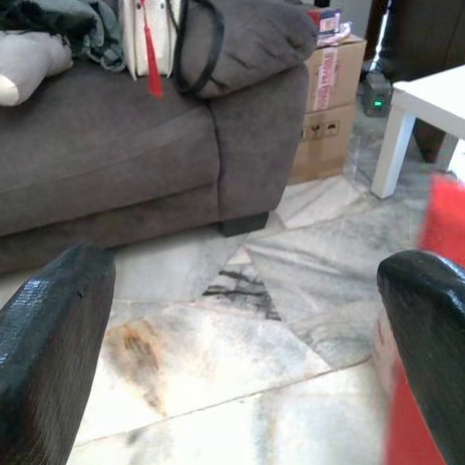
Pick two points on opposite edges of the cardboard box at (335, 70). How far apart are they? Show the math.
Real size ~ 16.2 cm
Edge pixels: (335, 46), (336, 107)
Size in pixels = sqrt((336 - 335)**2 + (107 - 46)**2) = 61 px
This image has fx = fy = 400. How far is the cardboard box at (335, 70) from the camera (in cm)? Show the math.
Distance from the camera = focal length * real size / size in pixels = 400 * 16.2 / 61 = 106.2 cm
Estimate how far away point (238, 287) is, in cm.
102.1
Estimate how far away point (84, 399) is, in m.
0.082
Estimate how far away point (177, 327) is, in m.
0.949
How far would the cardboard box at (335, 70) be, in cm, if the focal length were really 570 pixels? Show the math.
Distance from the camera = focal length * real size / size in pixels = 570 * 16.2 / 61 = 151.4 cm
